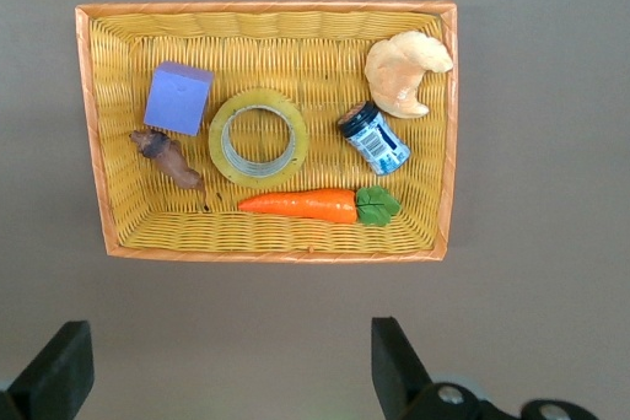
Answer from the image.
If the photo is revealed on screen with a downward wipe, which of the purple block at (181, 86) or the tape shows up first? The purple block
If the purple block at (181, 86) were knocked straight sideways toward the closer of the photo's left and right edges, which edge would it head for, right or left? Left
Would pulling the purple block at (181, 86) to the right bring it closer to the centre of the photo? Yes
